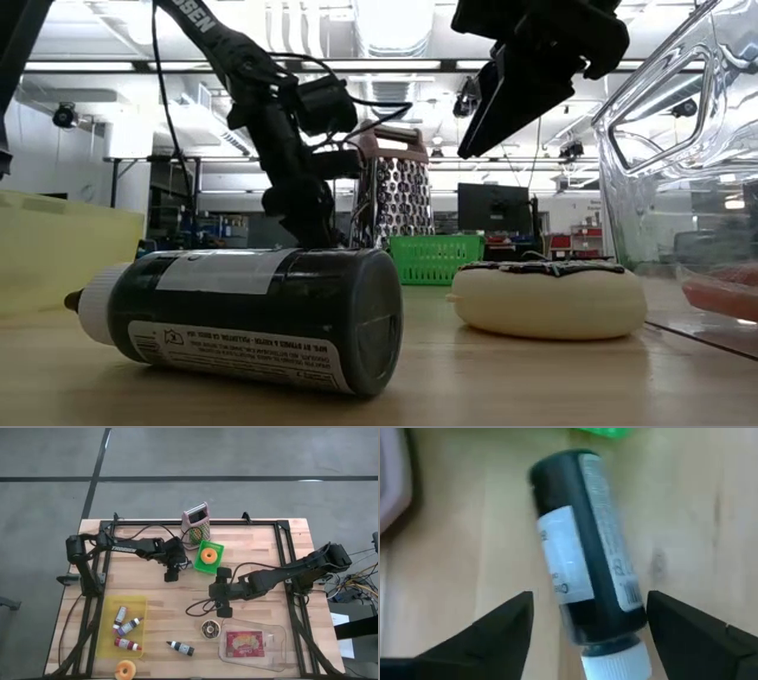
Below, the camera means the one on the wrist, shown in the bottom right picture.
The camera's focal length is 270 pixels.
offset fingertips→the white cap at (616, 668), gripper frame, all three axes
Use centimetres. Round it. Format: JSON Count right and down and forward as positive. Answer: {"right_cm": 1, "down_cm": 1, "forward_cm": -2}
